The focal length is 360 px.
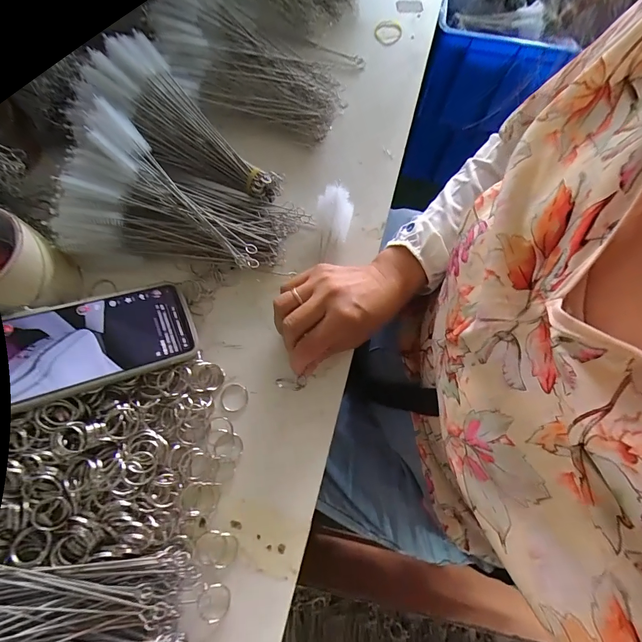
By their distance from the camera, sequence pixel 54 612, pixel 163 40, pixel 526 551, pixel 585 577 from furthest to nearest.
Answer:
pixel 163 40 > pixel 54 612 > pixel 526 551 > pixel 585 577

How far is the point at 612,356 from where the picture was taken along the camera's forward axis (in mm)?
157

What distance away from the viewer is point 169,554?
279 mm

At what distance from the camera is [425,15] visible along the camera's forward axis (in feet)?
1.58

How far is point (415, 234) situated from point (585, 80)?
15.4cm

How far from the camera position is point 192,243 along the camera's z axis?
349 millimetres

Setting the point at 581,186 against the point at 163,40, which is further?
the point at 163,40

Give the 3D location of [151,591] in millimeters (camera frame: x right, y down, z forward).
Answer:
(-124, 199, 267)

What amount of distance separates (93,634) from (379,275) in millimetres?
342

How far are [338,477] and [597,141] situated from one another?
34.6 cm

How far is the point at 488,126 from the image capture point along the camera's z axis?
1.00 meters

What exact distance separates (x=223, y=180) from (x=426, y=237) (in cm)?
21.4

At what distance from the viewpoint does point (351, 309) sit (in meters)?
0.29

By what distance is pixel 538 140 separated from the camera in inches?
8.41

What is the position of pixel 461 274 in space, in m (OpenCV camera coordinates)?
(0.099, -0.033, 0.255)

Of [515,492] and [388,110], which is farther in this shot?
[388,110]

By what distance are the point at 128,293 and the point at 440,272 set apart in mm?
283

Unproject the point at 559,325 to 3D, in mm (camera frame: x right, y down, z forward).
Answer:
(112, 2, 171)

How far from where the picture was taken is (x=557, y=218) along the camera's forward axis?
0.638 ft

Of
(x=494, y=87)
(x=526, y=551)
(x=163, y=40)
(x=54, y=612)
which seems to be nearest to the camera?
(x=526, y=551)

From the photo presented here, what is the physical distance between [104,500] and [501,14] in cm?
116.6

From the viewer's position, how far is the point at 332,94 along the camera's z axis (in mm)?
422
